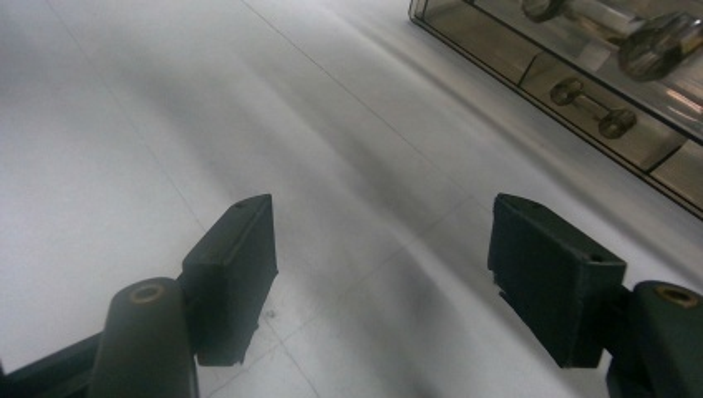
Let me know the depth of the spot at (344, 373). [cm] About 10.7 cm from the camera.
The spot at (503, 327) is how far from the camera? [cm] It's about 12.0 cm away.
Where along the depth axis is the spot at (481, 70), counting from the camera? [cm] Maybe 20.0 cm.
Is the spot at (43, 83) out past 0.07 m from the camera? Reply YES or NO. YES.
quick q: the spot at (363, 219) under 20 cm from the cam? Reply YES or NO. YES.
